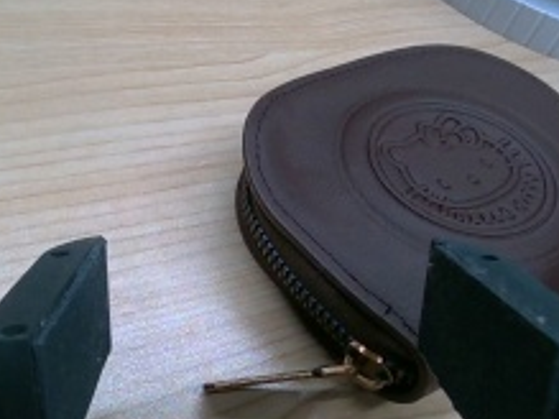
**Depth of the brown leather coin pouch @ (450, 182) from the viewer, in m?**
Roughly 0.146 metres.

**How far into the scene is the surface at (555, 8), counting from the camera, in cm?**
Roughly 25.7 centimetres.

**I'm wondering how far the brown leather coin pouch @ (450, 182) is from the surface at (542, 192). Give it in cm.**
Roughly 2.4 centimetres.

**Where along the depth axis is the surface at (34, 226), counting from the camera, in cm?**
Roughly 13.9 centimetres.

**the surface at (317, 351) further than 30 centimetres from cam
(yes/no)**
No.

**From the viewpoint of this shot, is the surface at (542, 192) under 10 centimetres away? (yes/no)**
No.

